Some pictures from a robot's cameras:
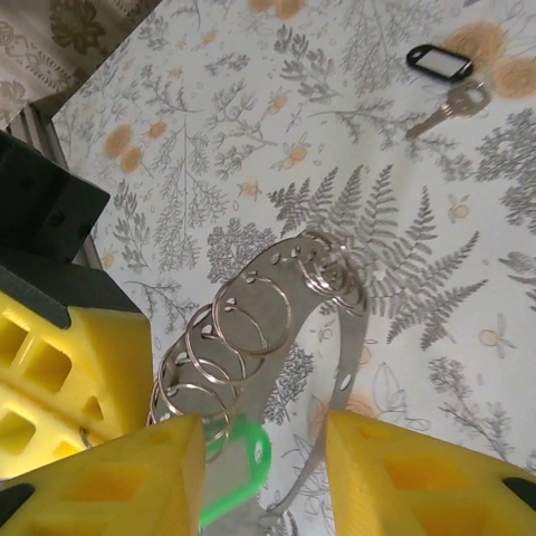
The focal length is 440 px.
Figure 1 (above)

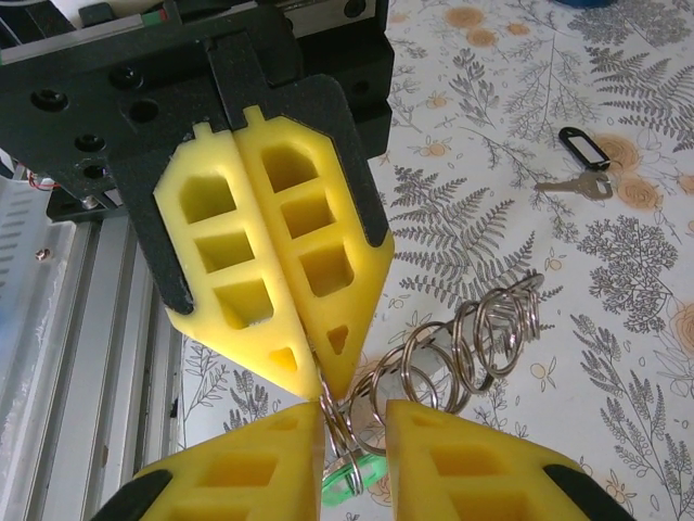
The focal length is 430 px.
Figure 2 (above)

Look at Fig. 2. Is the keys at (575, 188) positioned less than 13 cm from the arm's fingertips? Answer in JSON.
{"value": false}
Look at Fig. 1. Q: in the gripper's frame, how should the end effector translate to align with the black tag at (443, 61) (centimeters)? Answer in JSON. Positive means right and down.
{"right_cm": 12.1, "down_cm": -7.4}
